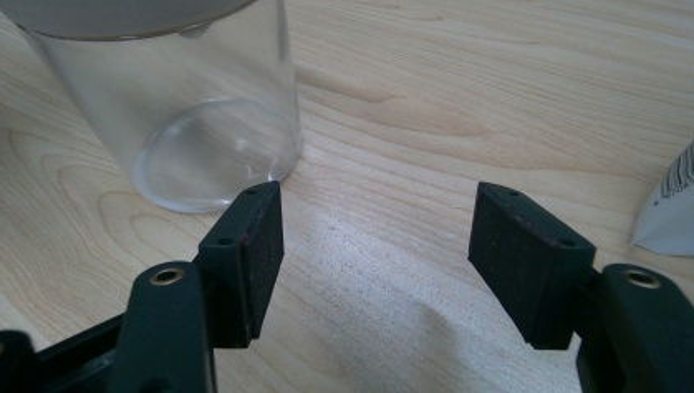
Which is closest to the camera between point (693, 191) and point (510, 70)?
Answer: point (693, 191)
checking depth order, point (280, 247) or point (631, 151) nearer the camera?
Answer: point (280, 247)
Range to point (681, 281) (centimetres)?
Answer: 12.7
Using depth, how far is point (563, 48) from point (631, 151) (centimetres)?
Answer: 9.1
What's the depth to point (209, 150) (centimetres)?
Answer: 11.7
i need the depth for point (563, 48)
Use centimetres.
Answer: 22.3
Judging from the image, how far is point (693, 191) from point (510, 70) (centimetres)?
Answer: 11.8
